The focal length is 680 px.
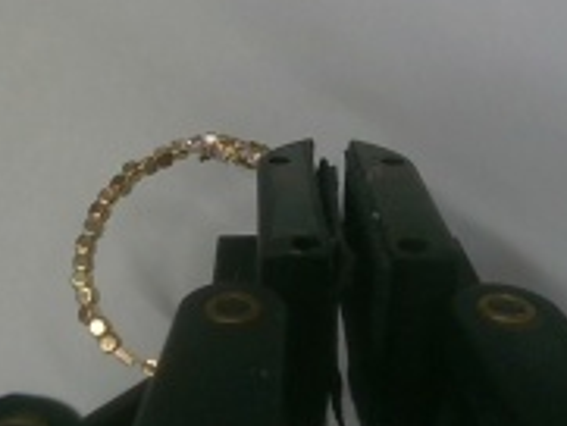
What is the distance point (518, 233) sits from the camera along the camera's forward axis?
13.8cm

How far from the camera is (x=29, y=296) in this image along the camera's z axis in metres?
0.140

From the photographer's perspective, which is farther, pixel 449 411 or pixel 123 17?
pixel 123 17

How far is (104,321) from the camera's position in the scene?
0.409 feet

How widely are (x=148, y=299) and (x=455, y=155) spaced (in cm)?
7.0

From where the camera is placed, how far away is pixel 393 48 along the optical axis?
0.506 feet

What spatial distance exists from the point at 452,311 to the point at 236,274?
0.028 metres

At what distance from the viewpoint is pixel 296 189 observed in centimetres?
9.0

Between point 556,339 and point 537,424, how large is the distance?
0.54 inches

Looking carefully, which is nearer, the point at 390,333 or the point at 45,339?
the point at 390,333

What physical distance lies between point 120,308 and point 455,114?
0.268 feet

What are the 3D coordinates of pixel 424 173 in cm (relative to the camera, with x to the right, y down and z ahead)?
(2.9, -0.8, 14.3)

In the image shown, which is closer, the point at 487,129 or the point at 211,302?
the point at 211,302

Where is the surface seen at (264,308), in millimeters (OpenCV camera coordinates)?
(-2, 10, 73)

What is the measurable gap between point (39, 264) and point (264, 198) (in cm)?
7.3

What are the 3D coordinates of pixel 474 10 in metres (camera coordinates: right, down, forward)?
(0.044, -0.047, 0.156)

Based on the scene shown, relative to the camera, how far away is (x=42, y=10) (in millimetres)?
164

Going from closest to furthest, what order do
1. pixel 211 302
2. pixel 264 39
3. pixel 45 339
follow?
pixel 211 302, pixel 45 339, pixel 264 39

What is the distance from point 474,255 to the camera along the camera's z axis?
0.449 feet

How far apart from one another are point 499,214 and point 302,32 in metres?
0.060

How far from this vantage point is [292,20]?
158 millimetres

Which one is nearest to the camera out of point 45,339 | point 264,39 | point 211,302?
point 211,302

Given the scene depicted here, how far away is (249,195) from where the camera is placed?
0.144 metres
